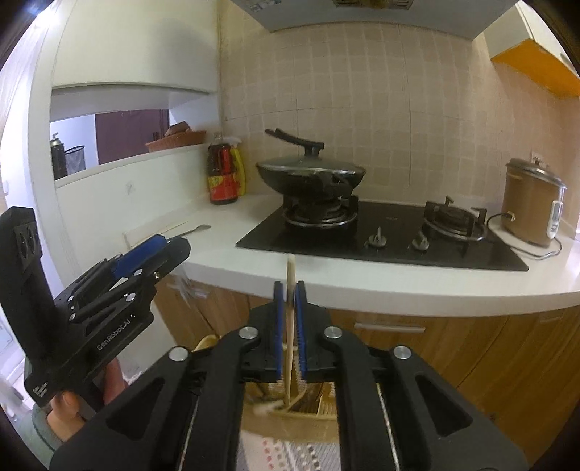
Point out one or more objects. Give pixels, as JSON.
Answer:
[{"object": "wooden chopstick", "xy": [290, 272]}, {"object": "basket", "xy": [308, 409]}]

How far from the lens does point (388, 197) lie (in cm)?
82.1

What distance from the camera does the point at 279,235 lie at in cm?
54.3

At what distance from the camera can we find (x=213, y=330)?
0.572 metres

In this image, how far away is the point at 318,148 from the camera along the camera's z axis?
0.589 meters

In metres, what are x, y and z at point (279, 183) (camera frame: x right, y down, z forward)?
(-0.023, -0.133, 0.553)

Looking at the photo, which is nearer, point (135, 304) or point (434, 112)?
point (135, 304)

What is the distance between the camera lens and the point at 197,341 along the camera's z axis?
647 millimetres

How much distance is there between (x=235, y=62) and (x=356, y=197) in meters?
0.816

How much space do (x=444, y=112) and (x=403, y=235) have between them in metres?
0.577

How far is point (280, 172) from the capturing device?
51.2 cm

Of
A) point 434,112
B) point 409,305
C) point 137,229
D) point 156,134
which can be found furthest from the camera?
point 156,134

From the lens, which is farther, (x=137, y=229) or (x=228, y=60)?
(x=228, y=60)

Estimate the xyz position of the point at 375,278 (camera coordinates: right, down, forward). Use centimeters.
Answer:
(14.9, 7.4, 36.3)

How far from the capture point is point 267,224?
24.17 inches

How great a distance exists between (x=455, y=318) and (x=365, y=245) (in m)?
0.250

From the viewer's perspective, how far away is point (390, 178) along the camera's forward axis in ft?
2.583

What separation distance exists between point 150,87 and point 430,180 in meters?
1.090
